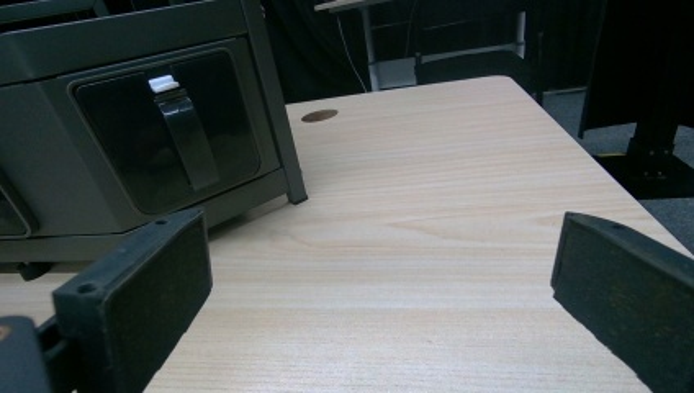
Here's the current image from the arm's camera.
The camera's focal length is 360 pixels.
Answer this for the image: the small brown disc located at (x=319, y=117) closer to the camera than the point at (x=552, y=28)? Yes
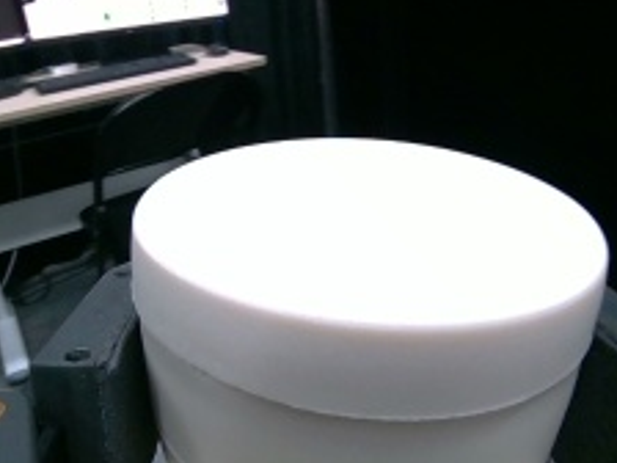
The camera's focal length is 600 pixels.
Answer this for the image: the white-lidded jar located at (x=367, y=354) closer to the camera than the point at (x=39, y=194)? Yes
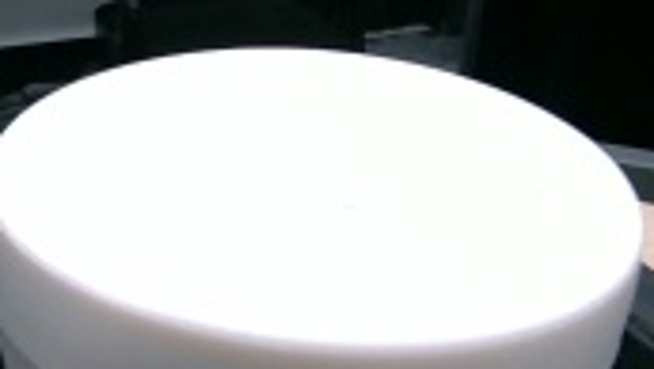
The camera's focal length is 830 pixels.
Answer this for the image: the point at (x=74, y=24) closer to the camera than the white-lidded jar located at (x=306, y=336)? No
